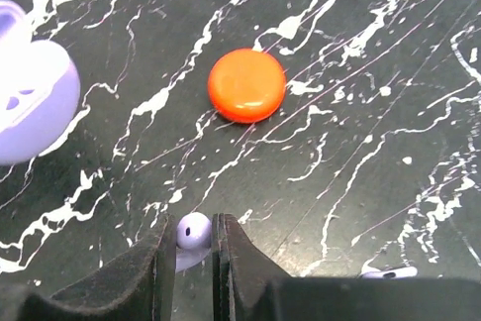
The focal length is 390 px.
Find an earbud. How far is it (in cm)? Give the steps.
Location: (192, 230)
Edge pixels: (193, 265), (194, 212)
Size in the image = sqrt((194 - 193)^2 + (265 - 212)^2) = 53 px
Physical size: about 2.1 cm
Depth = focal length * physical size / size in the image = 390 * 2.1 / 53 = 15.5 cm
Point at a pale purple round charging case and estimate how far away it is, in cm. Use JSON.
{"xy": [5, 89], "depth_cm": 13.3}
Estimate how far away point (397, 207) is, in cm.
23.5
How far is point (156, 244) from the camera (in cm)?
10.6
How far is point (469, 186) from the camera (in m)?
0.234
